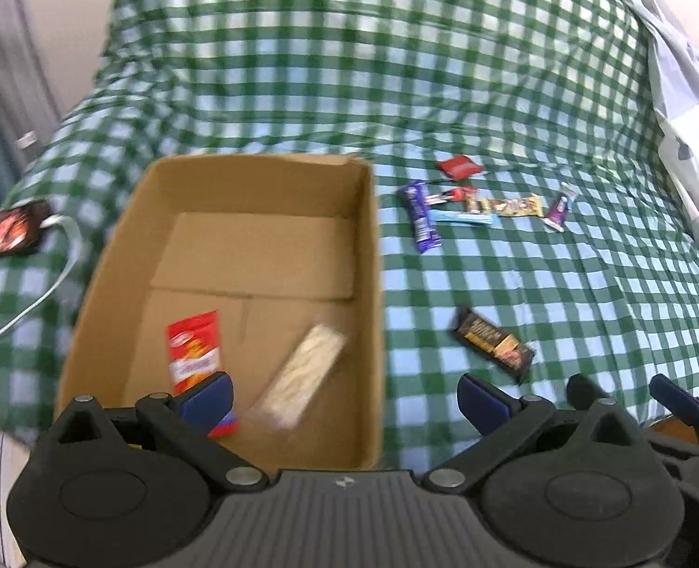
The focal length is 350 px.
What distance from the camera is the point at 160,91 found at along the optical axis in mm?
503

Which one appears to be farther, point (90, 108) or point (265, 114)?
point (265, 114)

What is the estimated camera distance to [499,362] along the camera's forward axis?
0.380 m

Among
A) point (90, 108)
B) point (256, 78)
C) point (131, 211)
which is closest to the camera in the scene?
point (131, 211)

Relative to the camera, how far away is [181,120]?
1.765 feet

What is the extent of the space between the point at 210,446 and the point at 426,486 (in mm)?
48

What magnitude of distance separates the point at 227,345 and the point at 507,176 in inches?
22.25

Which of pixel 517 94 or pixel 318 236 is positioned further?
pixel 517 94

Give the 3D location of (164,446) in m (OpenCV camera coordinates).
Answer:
(-0.046, 0.040, 0.070)

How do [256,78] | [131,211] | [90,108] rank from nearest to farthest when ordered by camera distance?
[131,211], [90,108], [256,78]

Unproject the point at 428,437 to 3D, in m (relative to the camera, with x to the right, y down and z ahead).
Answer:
(0.086, 0.166, 0.341)

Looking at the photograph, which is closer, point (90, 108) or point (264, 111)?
point (90, 108)

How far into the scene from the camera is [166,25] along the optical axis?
0.443 metres

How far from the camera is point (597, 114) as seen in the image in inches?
23.58

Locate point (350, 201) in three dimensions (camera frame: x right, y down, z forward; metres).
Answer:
(0.002, -0.108, 0.444)

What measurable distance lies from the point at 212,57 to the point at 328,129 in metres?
0.272

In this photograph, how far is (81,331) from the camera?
25.0 centimetres

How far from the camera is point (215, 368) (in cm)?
33.2

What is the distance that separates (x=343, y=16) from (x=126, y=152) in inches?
17.41

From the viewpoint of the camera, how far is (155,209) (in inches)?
15.43

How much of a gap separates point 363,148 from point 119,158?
0.419m

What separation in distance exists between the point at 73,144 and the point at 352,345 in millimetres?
497

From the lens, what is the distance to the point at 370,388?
0.852 ft
